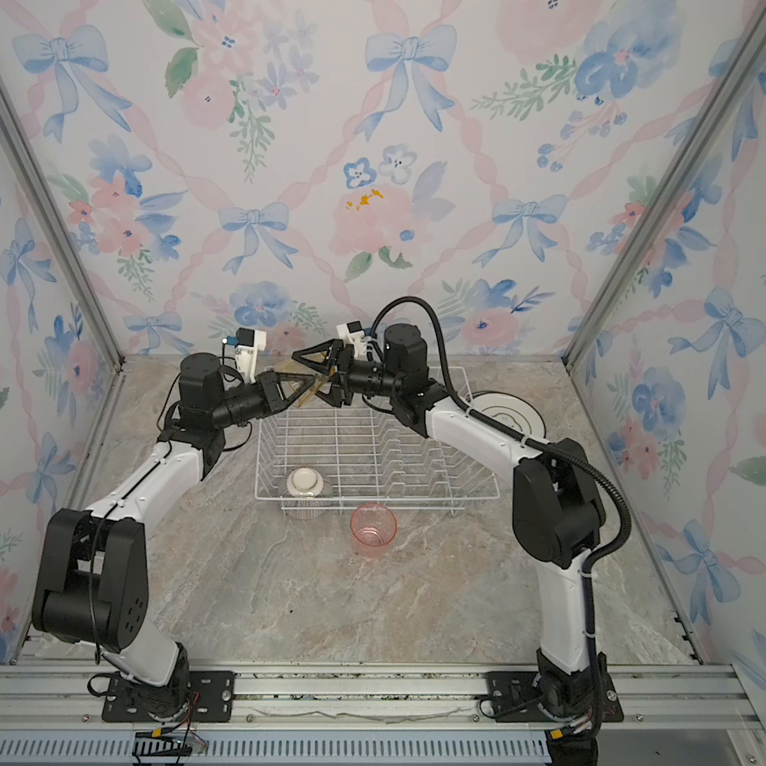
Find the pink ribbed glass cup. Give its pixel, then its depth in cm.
(376, 528), 92.9 cm
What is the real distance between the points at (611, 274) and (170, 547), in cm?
110.3
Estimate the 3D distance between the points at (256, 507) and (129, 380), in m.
0.499
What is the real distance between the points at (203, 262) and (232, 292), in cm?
9.3
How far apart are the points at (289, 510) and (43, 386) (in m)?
0.555
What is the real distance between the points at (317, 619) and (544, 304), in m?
0.880
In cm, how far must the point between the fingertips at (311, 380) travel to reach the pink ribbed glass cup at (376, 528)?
33.1
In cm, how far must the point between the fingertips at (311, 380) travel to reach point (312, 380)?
1.1
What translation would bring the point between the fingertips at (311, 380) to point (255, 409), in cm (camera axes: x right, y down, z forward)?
-8.6, 5.0, -6.4
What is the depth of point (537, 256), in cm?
104.6
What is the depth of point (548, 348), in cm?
125.5
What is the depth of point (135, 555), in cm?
45.9
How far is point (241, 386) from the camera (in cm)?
72.7
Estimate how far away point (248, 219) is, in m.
0.977
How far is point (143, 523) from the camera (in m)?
0.474
